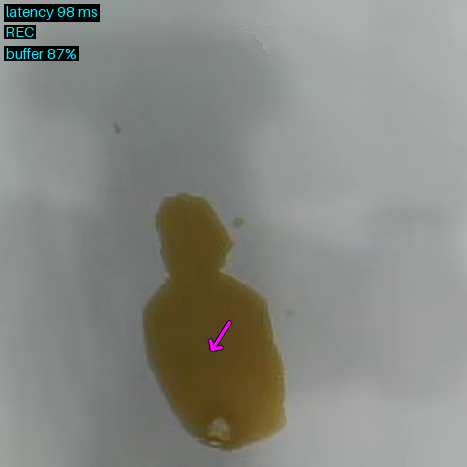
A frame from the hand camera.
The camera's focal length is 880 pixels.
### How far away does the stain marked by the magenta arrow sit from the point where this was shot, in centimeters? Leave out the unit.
29.1

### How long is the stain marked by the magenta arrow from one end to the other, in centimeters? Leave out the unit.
8.8

